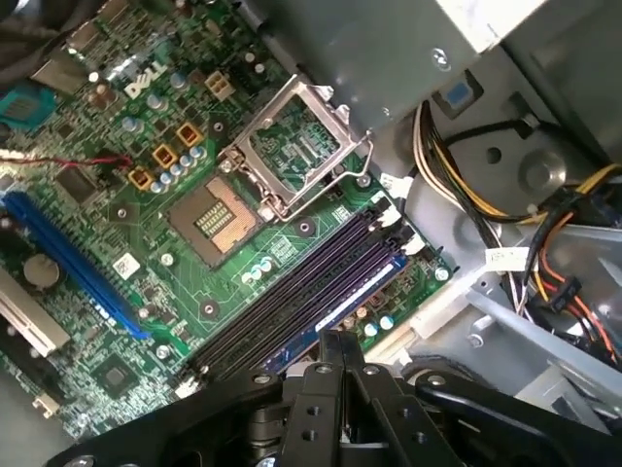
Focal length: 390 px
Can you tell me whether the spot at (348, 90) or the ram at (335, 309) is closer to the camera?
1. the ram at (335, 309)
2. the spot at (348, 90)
2
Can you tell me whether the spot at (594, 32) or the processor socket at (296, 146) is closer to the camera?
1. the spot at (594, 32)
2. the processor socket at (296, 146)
1
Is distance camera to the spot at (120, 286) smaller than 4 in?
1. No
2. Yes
1
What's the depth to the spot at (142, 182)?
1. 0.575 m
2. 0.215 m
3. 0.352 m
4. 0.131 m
2
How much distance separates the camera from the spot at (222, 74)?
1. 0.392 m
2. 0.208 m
2
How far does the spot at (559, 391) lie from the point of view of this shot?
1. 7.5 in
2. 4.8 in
1
